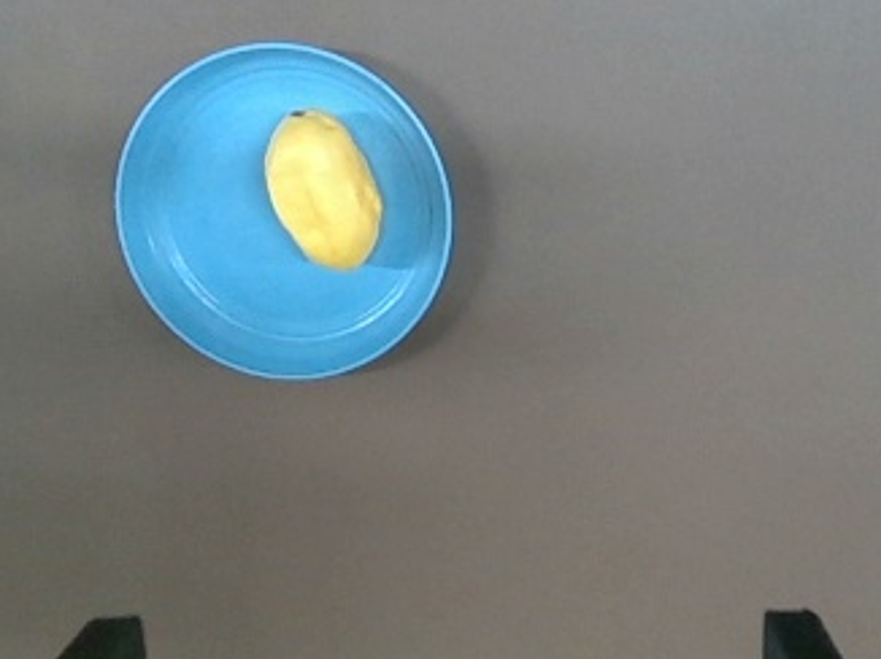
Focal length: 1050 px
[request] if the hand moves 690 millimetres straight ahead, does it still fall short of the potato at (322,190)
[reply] No.
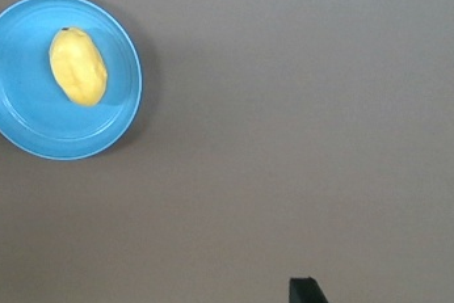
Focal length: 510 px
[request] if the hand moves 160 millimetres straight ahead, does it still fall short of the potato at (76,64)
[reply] Yes.
